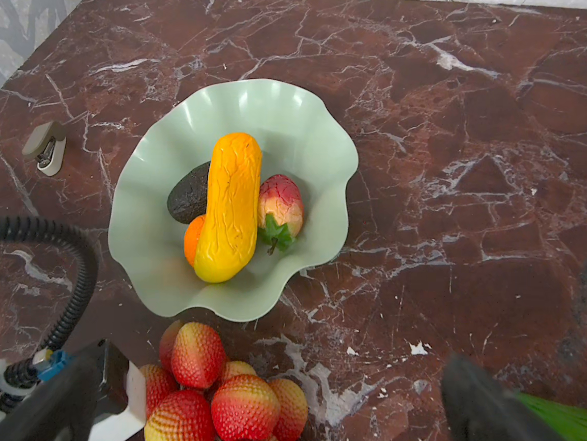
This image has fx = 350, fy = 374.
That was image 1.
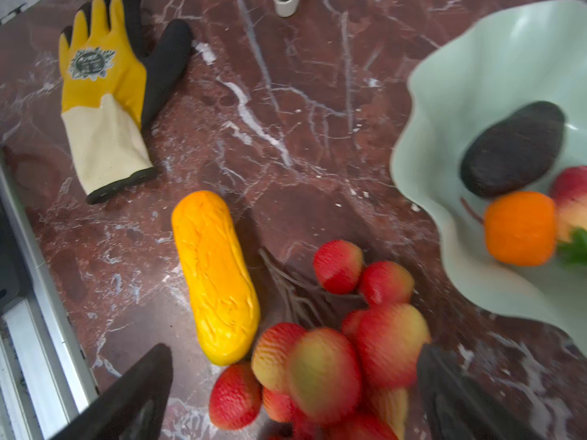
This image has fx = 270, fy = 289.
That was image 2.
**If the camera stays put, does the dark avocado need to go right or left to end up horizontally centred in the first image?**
Right.

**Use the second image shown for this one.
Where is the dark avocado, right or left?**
Right.

